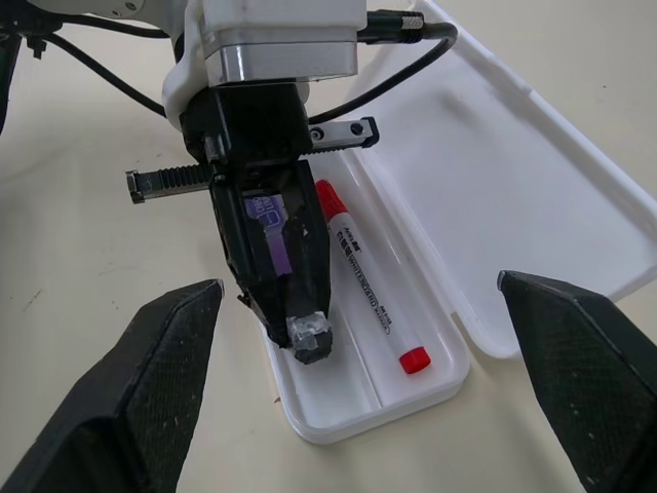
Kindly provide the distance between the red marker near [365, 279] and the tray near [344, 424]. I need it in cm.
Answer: 7.5 centimeters
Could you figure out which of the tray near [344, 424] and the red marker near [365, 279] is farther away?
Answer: the red marker
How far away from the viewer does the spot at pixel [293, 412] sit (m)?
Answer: 0.183 meters
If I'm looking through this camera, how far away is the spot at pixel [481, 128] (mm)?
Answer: 205 millimeters
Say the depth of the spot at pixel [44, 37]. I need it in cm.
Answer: 22.0 centimeters
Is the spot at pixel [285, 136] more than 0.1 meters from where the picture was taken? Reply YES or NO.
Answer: YES
